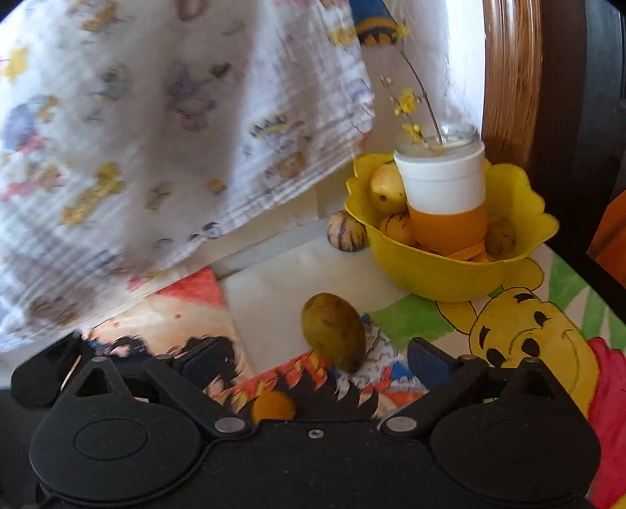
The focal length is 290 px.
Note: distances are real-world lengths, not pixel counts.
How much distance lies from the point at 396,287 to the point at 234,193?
19.9cm

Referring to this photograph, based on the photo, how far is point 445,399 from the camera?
62 millimetres

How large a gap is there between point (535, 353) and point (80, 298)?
1.544 feet

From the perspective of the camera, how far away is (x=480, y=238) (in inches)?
9.55

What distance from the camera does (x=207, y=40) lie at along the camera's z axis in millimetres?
180

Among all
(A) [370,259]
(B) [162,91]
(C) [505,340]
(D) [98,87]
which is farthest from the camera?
(A) [370,259]

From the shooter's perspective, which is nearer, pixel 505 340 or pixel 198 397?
pixel 198 397

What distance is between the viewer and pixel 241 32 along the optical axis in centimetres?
18.5

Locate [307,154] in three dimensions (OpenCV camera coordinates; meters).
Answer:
(-0.008, -0.118, 0.280)

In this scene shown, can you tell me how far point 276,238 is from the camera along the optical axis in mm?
364

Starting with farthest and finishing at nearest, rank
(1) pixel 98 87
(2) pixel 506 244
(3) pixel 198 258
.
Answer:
(3) pixel 198 258, (2) pixel 506 244, (1) pixel 98 87

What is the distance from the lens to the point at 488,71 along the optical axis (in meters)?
0.25

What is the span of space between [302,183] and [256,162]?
58 mm

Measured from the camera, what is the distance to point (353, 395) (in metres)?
0.23

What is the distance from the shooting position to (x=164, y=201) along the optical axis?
0.810ft

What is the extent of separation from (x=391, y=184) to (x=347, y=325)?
149mm

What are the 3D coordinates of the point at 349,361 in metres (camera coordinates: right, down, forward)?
(0.028, 0.076, 0.236)

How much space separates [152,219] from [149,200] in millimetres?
23

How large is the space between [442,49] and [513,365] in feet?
1.27

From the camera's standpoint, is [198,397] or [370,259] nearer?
[198,397]

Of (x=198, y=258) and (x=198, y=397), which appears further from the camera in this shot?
(x=198, y=258)

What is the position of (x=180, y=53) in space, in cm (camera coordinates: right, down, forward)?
(-11.3, -18.2, 17.4)

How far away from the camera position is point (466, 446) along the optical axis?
44 millimetres
